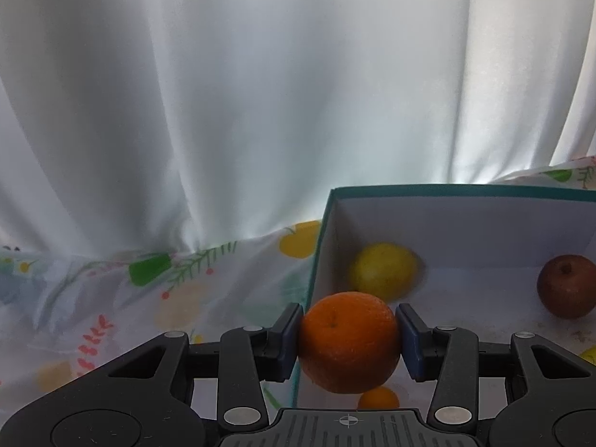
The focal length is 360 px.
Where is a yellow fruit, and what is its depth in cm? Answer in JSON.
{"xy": [384, 271], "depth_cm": 31.5}
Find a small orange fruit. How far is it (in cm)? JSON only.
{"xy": [350, 333], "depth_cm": 11.6}
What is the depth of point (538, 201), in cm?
30.0
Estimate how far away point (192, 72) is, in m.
0.264
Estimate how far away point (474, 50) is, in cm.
32.7
